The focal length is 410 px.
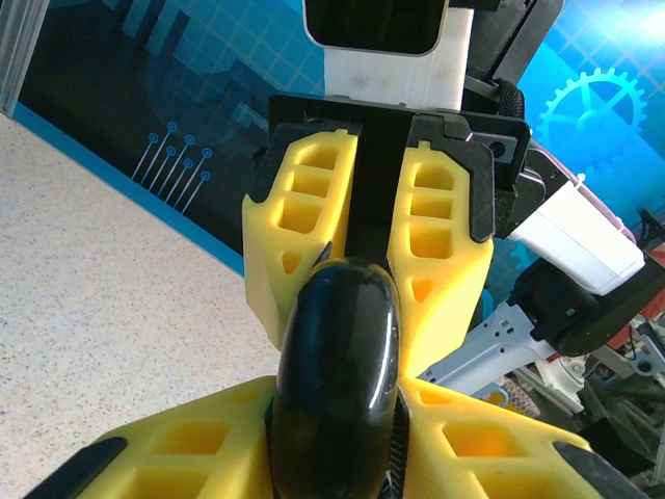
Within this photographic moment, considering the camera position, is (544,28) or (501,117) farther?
(544,28)

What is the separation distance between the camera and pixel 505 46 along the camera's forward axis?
19.7cm

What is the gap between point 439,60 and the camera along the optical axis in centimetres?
13.7

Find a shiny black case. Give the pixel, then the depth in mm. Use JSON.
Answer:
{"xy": [338, 355], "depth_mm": 63}

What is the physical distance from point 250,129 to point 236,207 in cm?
15.0

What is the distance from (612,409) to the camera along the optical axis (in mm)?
3389

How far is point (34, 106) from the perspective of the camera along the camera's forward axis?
28.45 inches

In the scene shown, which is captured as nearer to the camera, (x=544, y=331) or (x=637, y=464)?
(x=544, y=331)

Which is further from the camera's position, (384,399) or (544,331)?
(544,331)

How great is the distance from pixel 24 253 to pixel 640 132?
2.931 feet

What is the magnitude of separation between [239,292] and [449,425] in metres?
0.67

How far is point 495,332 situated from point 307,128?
39.2 centimetres

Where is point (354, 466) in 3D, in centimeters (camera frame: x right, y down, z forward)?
(0.4, 3.4, 6.3)

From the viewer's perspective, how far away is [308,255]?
96 millimetres

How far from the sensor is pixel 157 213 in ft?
2.41

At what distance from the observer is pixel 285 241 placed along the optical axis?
0.324 ft

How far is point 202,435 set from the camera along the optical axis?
67mm

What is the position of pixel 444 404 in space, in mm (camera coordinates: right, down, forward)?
(20, 28, 72)
